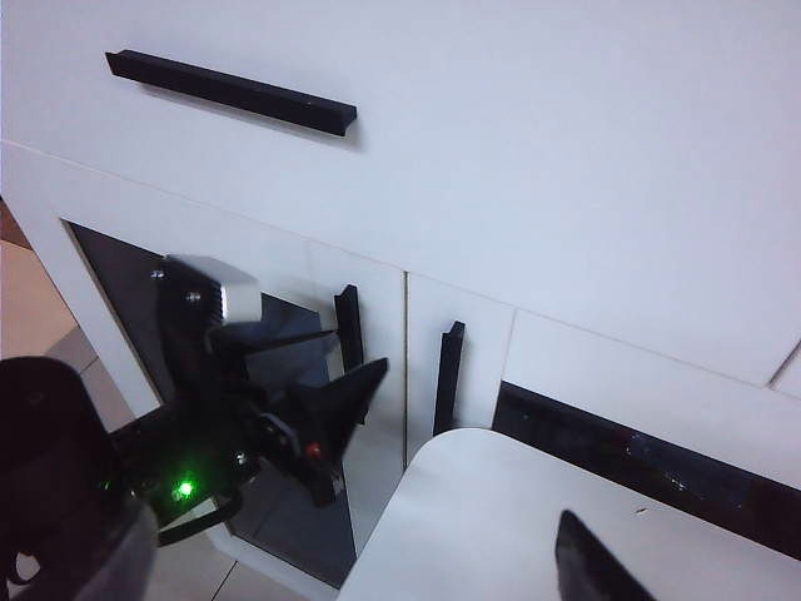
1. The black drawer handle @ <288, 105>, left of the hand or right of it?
left
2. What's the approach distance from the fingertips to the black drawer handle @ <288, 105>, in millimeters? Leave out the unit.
221
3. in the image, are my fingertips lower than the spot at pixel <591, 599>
no
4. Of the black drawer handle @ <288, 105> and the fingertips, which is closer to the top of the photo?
the black drawer handle @ <288, 105>
